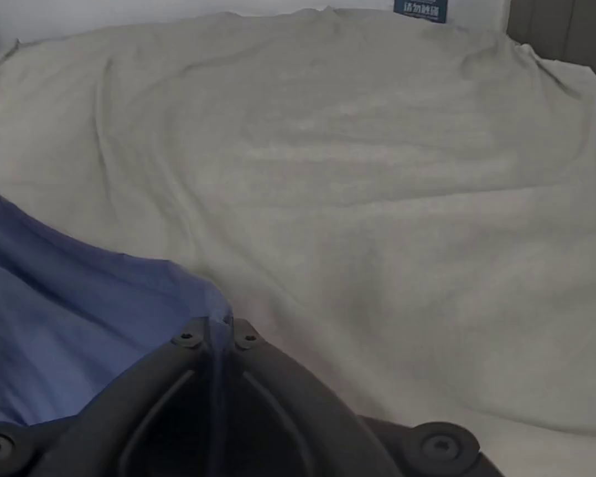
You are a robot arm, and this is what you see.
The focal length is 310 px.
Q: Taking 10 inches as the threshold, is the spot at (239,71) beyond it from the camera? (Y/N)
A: Y
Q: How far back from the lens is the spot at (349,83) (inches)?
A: Roughly 15.6 inches.
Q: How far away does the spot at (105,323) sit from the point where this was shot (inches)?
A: Approximately 6.5 inches.
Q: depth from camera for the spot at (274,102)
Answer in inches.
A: 14.0 inches or so.
